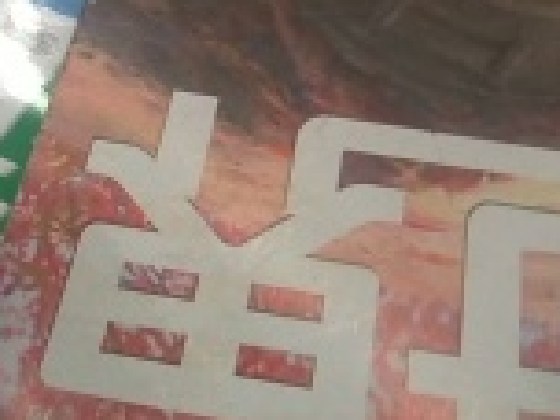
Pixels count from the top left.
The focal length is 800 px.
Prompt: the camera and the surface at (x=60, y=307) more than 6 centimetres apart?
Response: Yes

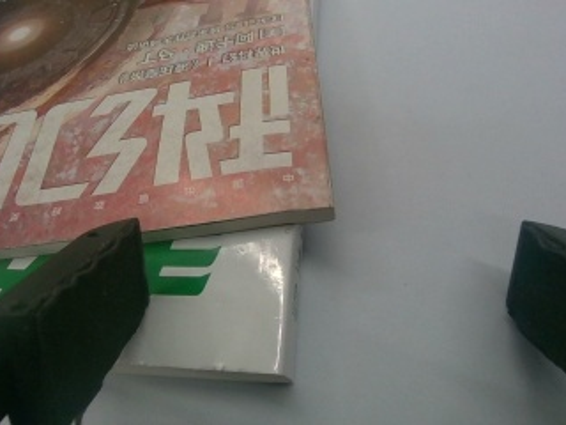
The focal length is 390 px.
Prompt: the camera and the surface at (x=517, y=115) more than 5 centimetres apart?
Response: Yes

